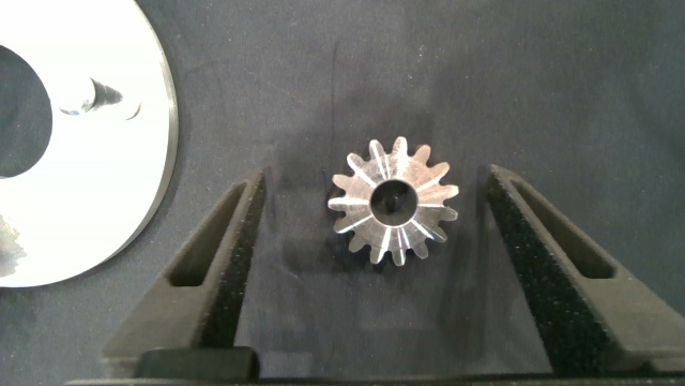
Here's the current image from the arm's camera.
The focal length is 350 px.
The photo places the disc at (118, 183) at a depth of 132 mm.
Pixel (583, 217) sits 133 mm from the camera.
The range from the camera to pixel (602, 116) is 128 mm.
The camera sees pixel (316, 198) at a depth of 137 mm.
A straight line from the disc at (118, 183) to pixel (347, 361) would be 116 mm long.
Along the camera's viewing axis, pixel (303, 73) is 130 mm out.
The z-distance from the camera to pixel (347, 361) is 148 mm.
